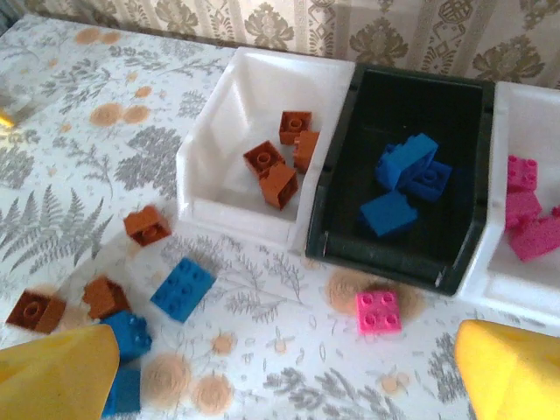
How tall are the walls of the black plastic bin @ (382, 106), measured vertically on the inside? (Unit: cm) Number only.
7.7

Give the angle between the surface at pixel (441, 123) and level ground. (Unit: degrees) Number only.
87

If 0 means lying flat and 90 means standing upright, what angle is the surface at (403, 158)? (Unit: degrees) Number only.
2

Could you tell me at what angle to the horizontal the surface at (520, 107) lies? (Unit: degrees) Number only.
79

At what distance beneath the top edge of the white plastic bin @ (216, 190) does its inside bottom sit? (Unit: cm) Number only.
7.5

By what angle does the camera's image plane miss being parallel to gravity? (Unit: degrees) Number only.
62

